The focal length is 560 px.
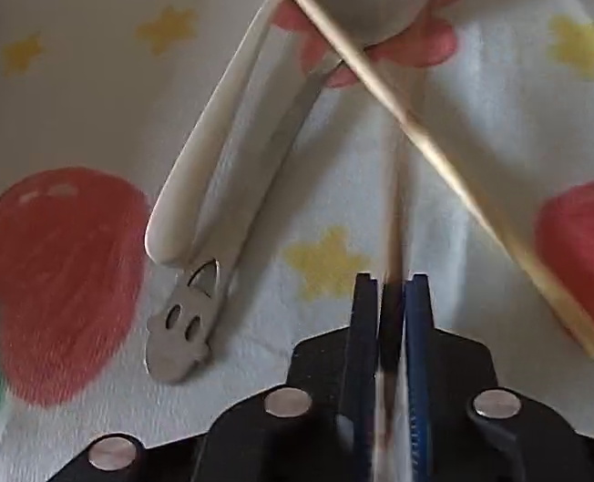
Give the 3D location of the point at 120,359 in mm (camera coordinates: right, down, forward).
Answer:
(-50, 34, 150)

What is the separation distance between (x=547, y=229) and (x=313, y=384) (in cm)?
7.9

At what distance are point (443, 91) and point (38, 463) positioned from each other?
16.3 centimetres

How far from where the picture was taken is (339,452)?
0.078 metres

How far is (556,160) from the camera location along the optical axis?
14.0 centimetres

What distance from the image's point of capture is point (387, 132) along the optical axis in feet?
0.513

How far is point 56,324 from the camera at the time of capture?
159 mm

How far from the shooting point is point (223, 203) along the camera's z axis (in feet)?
0.526

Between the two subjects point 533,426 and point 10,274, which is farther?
point 10,274

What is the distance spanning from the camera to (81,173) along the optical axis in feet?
0.585

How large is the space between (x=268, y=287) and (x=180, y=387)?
0.118 ft

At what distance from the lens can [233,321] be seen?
0.480 feet

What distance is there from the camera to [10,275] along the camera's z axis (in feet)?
0.558

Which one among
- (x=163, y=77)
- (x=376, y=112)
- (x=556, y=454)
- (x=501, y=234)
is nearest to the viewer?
(x=556, y=454)

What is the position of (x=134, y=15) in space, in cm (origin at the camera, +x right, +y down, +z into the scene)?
(-6.7, -8.6, 20.4)

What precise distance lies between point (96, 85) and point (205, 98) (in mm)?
49

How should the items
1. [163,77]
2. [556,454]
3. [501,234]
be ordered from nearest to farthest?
[556,454], [501,234], [163,77]

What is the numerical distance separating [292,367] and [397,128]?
0.085m

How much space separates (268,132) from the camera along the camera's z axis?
0.544ft

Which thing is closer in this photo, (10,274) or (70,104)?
(10,274)

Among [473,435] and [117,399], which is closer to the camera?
[473,435]

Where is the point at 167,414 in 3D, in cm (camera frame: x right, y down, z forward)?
(-3.5, 4.6, 14.1)

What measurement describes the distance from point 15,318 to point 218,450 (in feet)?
0.383
